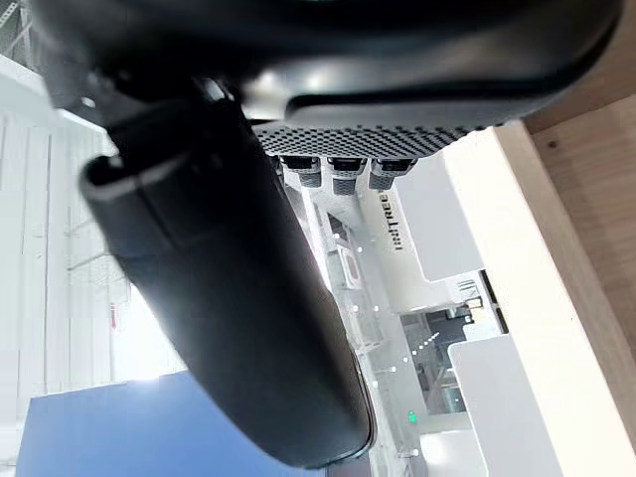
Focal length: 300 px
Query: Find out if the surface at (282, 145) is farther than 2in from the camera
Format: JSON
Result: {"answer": true}
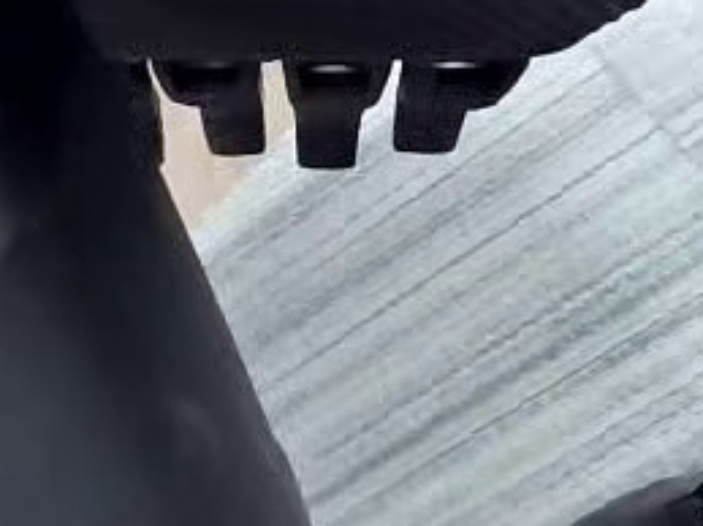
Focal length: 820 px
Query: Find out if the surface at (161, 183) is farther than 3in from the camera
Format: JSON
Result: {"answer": false}
